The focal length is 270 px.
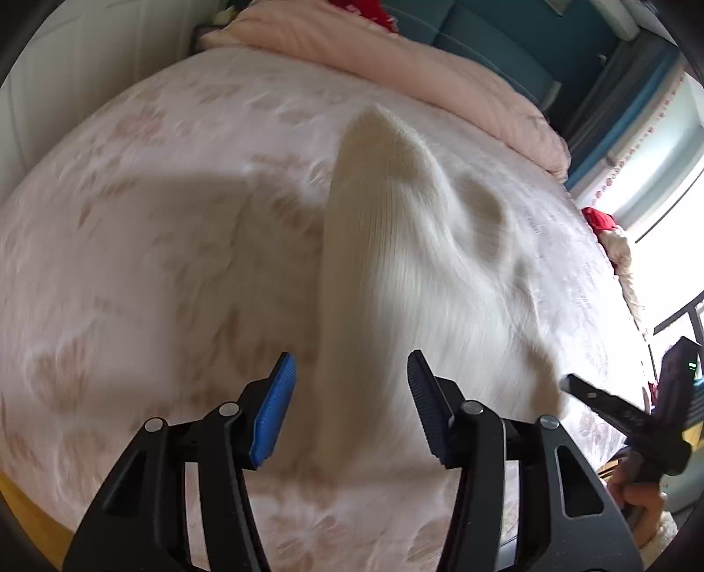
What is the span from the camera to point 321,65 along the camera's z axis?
592 mm

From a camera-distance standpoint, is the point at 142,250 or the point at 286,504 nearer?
the point at 286,504

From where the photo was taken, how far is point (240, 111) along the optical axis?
309 millimetres

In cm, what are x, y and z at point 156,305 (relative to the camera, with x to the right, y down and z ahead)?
(-13.2, 1.3, 14.9)

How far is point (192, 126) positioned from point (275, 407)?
0.348 metres

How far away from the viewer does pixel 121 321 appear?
0.131m

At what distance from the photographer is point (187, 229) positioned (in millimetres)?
188

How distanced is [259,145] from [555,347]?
0.472 metres

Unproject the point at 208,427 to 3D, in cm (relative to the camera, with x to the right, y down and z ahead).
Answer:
(-4.1, 4.0, 6.2)

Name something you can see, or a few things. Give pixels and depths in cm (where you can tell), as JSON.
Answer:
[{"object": "bright window", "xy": [676, 246]}, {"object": "cream ribbed knit garment", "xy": [387, 246], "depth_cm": 14.4}, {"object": "peach duvet", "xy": [396, 57], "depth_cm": 59.9}, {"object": "teal headboard", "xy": [484, 34]}]

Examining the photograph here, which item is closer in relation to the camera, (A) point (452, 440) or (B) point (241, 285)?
(A) point (452, 440)

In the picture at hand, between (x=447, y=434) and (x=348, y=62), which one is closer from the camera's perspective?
(x=447, y=434)

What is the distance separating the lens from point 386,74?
63.6 cm

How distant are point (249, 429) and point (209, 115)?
0.388 metres

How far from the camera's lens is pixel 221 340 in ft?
0.518

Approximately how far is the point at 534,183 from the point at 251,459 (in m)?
1.090

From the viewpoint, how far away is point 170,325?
0.483 feet

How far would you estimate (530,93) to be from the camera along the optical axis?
1202 millimetres
